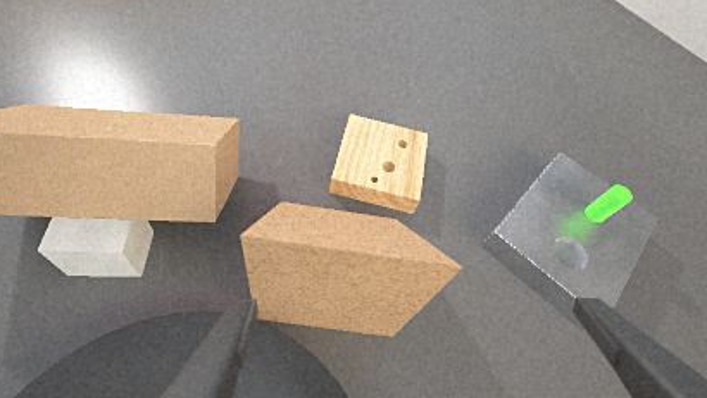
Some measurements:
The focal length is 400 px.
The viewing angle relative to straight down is 32°.
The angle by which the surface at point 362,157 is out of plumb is 90°.
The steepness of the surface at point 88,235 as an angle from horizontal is 0°.
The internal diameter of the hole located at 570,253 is 25 mm.
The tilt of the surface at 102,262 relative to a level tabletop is 90°.
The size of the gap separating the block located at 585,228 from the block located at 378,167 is 58 mm.
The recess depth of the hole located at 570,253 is 7 mm.
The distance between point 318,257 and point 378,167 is 156 mm.
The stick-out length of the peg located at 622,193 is 32 mm.
